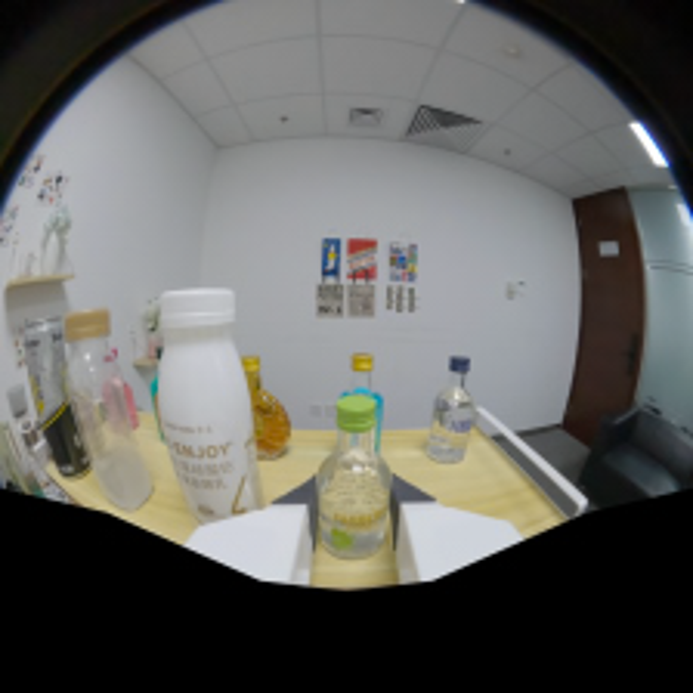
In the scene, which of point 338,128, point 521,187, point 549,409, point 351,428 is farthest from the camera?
point 549,409

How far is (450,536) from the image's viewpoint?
6.4 centimetres

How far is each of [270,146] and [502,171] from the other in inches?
80.08

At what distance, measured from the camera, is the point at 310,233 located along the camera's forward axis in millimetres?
1801

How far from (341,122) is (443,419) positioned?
212.2 cm

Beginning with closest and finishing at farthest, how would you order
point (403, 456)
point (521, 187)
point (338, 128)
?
point (403, 456) → point (338, 128) → point (521, 187)

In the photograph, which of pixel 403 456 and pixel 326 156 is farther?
pixel 326 156

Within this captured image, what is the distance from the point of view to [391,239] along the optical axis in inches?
72.03

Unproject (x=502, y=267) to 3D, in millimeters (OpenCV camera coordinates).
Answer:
(1285, -667, 1891)

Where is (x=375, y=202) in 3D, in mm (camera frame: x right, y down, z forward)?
(215, -1074, 1779)

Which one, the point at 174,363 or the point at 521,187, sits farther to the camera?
the point at 521,187

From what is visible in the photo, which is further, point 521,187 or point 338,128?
point 521,187

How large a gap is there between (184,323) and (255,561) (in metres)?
0.10

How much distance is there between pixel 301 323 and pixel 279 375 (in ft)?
1.40

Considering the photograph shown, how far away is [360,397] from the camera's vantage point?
12.2 centimetres

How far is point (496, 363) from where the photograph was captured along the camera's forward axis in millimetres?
2025

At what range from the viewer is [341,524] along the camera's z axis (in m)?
0.12

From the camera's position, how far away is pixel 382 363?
197.9 centimetres

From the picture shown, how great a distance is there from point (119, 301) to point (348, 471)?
141.0 centimetres

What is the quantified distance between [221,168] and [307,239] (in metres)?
1.04

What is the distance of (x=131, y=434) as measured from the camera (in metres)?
0.14

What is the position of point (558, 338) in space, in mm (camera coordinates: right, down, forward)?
(2056, -94, 2023)

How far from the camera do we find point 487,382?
80.69 inches
